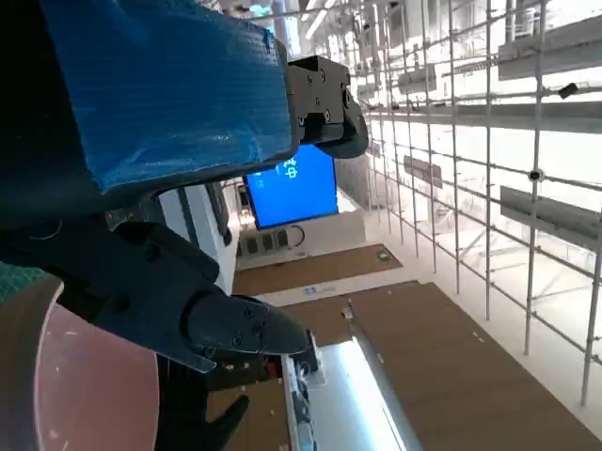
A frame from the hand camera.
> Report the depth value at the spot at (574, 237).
That's 2.65 meters.
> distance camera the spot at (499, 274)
3.46 meters or so.
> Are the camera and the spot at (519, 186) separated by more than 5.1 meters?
no
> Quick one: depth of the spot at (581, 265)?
I'd say 2.73 meters.
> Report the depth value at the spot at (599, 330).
2.58 meters from the camera.
